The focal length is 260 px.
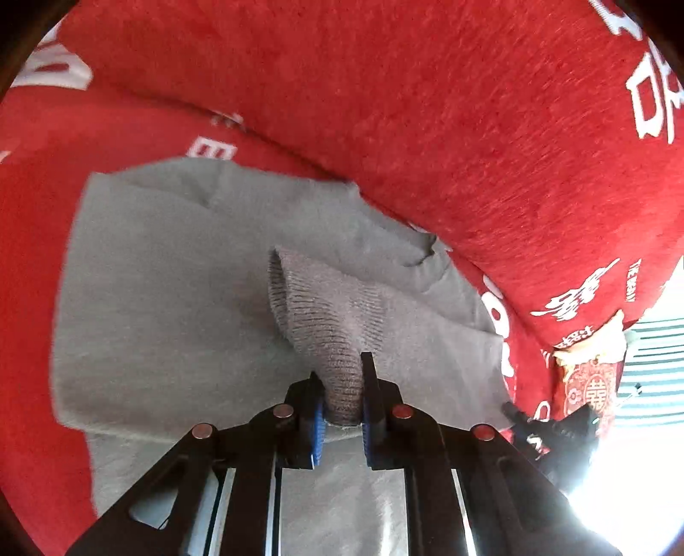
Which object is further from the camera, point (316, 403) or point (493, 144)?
point (493, 144)

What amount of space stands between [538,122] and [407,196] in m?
0.142

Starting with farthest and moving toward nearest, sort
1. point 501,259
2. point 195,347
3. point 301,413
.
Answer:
1. point 501,259
2. point 195,347
3. point 301,413

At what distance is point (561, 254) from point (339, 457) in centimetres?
32.4

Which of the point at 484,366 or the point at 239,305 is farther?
the point at 484,366

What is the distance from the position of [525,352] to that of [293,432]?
24.16 inches

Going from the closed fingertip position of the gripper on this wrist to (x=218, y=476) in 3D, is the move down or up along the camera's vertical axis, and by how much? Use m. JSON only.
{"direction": "down", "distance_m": 0.019}

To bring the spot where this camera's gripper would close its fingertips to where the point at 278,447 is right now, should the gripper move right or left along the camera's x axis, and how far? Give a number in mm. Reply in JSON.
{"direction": "left", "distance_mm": 19}

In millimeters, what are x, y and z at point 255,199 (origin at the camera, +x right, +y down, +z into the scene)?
(-62, -64, 170)

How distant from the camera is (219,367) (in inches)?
5.31

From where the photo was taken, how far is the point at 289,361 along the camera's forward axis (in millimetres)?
160

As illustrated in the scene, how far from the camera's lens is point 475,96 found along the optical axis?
0.118 meters

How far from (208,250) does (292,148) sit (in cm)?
12.0

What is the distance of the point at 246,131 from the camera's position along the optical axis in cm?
18.8

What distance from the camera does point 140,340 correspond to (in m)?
0.110

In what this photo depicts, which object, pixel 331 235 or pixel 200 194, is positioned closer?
pixel 200 194

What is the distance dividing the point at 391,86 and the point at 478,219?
0.157 m

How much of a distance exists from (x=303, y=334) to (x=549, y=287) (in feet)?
1.251

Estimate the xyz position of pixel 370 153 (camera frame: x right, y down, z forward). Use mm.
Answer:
(21, -108, 187)

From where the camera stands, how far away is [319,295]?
140 millimetres

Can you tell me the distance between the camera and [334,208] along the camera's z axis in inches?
8.23

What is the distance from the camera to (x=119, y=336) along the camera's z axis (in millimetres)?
103

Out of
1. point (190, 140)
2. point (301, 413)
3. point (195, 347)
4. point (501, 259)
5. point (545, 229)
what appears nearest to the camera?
point (301, 413)

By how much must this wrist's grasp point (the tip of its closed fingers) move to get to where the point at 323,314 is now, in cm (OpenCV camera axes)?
(-1.0, -2.3, 0.6)

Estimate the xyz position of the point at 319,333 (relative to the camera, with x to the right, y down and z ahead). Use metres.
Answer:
(-0.012, 0.021, 0.131)

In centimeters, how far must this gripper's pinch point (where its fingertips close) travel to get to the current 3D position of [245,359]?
6.0

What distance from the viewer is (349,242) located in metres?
0.218
